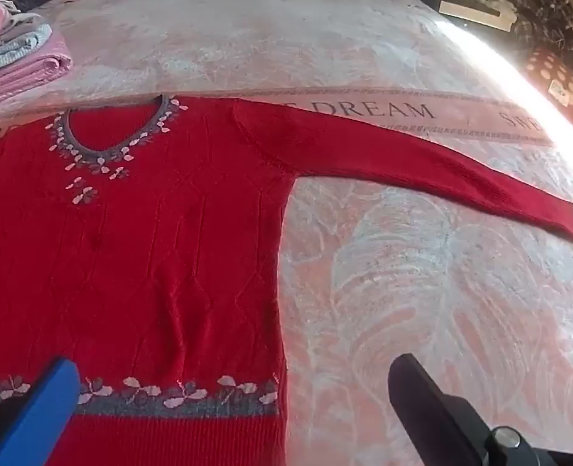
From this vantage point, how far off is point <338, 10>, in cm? It's about 92.1 cm away.
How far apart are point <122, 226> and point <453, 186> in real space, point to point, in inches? Straight line: 15.3 in.
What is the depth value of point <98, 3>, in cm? The camera is 97.2 cm from point <98, 3>.
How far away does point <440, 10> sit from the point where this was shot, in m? The camera is 1.376 m from point <440, 10>.
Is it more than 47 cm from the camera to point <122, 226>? no
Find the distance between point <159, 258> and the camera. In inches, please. Roughly 13.3 in.
